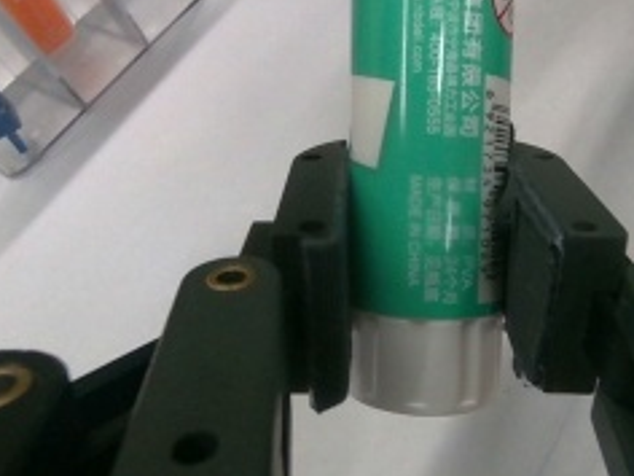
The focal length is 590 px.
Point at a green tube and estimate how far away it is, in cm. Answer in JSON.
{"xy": [447, 92], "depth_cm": 8.6}
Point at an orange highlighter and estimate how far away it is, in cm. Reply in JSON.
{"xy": [38, 9], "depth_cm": 22.3}
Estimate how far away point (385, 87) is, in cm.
9.2
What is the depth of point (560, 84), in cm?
20.4
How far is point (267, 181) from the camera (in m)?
0.212
